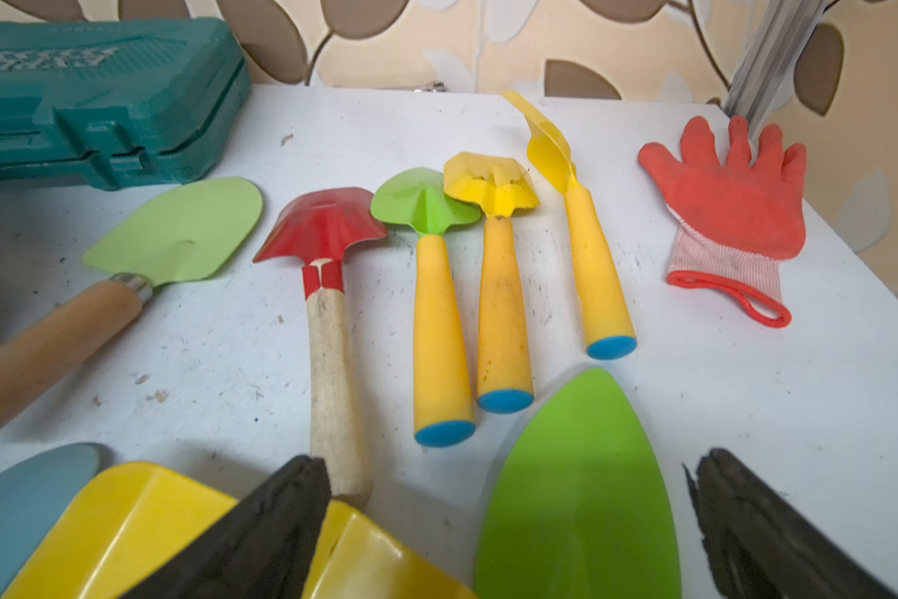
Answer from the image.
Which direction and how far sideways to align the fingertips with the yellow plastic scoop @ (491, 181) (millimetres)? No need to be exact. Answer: Close to 9 mm left.
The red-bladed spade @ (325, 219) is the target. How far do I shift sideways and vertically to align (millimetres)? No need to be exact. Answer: Adjust 106 mm left and 8 mm up.
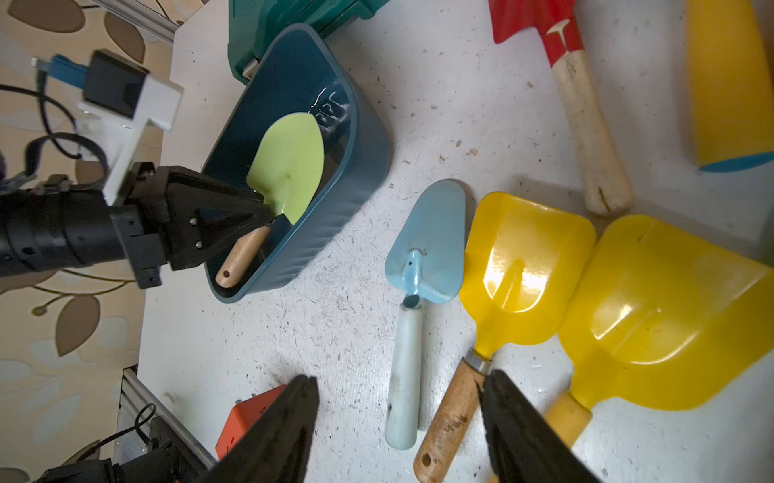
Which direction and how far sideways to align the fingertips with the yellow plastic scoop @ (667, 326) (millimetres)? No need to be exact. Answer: Close to 136 mm right.
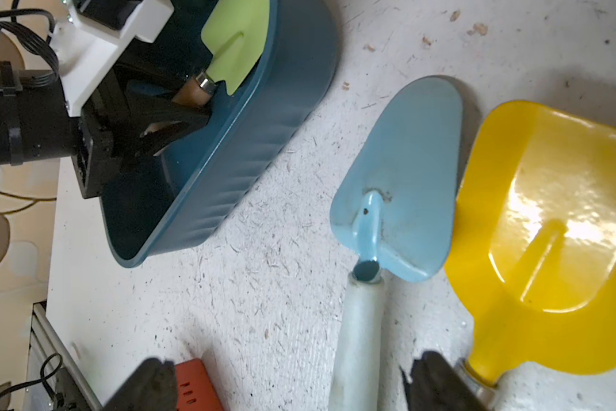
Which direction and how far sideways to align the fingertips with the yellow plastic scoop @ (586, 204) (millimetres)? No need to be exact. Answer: Close to 101 mm right.
